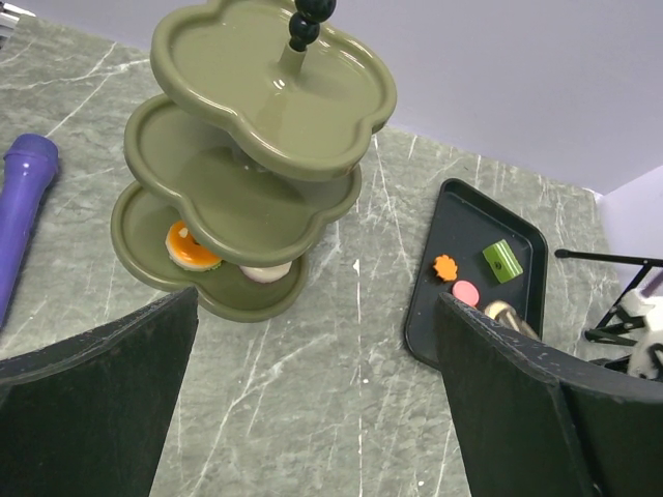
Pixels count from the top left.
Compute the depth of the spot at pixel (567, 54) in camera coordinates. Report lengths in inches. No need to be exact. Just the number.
24
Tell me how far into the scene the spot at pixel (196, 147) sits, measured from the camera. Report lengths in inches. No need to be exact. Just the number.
16
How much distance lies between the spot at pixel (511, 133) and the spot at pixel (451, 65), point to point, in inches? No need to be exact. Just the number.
8
